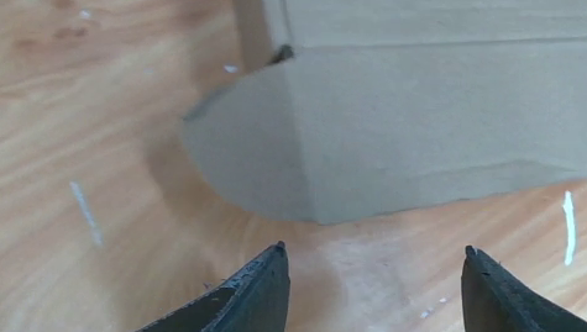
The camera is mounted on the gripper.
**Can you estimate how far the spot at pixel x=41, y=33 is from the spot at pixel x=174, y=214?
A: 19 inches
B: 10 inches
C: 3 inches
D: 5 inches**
C

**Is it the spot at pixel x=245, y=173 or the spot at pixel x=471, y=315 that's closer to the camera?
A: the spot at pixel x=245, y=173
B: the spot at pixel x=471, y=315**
B

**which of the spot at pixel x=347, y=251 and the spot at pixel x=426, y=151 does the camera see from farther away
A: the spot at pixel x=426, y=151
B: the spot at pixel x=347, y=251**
B

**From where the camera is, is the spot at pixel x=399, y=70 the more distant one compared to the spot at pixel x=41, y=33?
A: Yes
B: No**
B

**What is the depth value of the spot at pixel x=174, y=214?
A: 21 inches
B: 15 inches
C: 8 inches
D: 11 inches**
C

